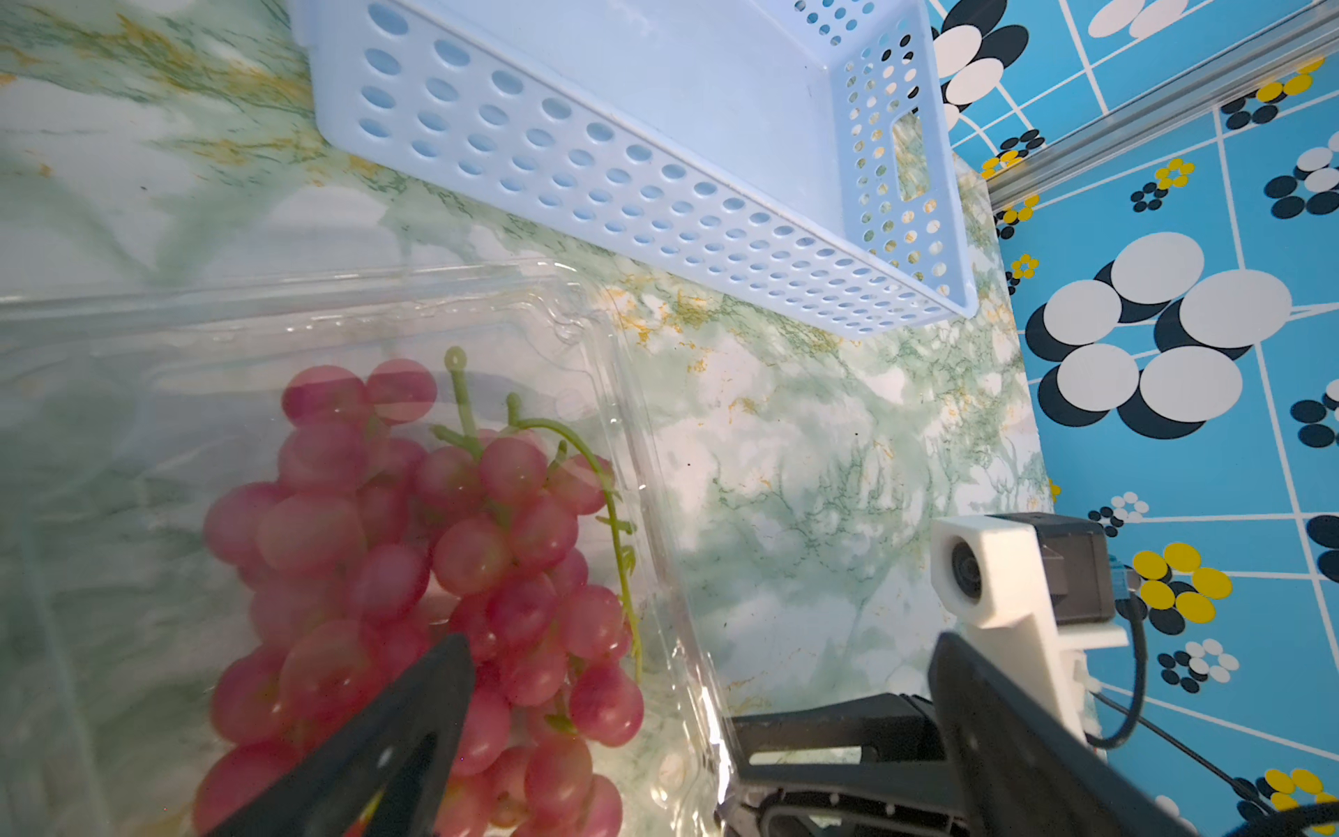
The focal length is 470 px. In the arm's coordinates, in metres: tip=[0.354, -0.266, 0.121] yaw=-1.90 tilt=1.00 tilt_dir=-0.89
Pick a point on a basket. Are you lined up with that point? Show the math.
Basket: pixel (616, 181)
Going straight down, the gripper lands at: (510, 614)
Error right in the picture ≈ 0.001 m
Error up in the picture ≈ 0.143 m
Picture right, in the arm's axes = (cos(yaw), sin(yaw)) = (cos(-1.90), sin(-1.90)) = (-0.323, -0.946)
Picture up, in the arm's axes = (-sin(yaw), cos(yaw)) = (0.946, -0.323)
Move = error right * picture right + error up * picture up = 0.001 * (-0.323, -0.946) + 0.143 * (0.946, -0.323) = (0.135, -0.047) m
Target = tip + move = (0.354, -0.266) + (0.135, -0.047) = (0.489, -0.313) m
Distance to move = sqrt(0.135^2 + (-0.047)^2) = 0.143 m
Lined up (within 0.02 m)? 0.143 >= 0.02, so no
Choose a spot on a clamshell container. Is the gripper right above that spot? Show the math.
Clamshell container: pixel (667, 582)
Going straight down, the gripper lands at: (510, 614)
Error right in the picture ≈ 0.069 m
Error up in the picture ≈ 0.009 m
Picture right, in the arm's axes = (cos(yaw), sin(yaw)) = (cos(-1.90), sin(-1.90)) = (-0.323, -0.946)
Picture up, in the arm's axes = (-sin(yaw), cos(yaw)) = (0.946, -0.323)
Move = error right * picture right + error up * picture up = 0.069 * (-0.323, -0.946) + 0.009 * (0.946, -0.323) = (-0.014, -0.068) m
Target = tip + move = (0.354, -0.266) + (-0.014, -0.068) = (0.340, -0.334) m
Distance to move = sqrt((-0.014)^2 + (-0.068)^2) = 0.069 m
Lined up (within 0.02 m)? 0.069 >= 0.02, so no
